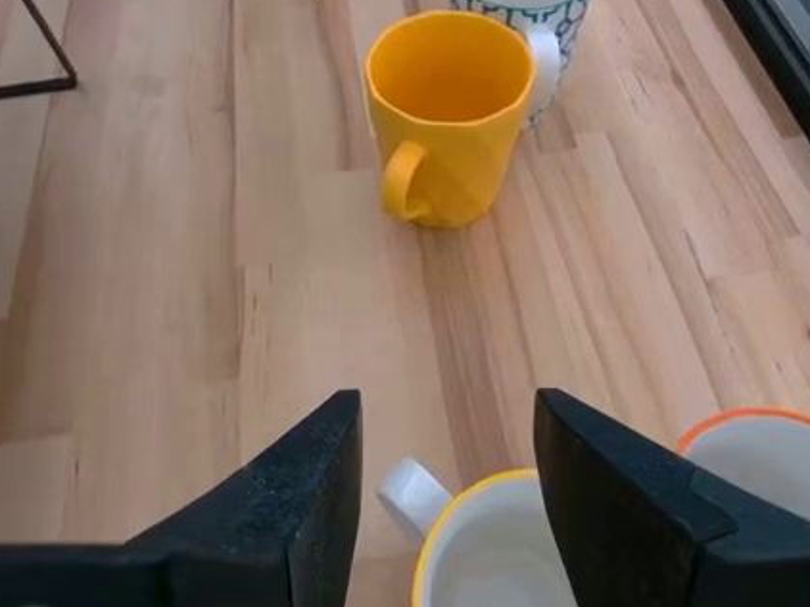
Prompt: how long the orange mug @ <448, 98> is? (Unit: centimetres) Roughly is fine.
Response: 12 cm.

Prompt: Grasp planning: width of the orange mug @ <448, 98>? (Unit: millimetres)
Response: 82 mm.

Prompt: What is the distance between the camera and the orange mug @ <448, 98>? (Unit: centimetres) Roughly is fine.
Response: 38 cm.

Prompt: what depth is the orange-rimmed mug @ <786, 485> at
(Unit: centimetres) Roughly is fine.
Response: 23 cm.

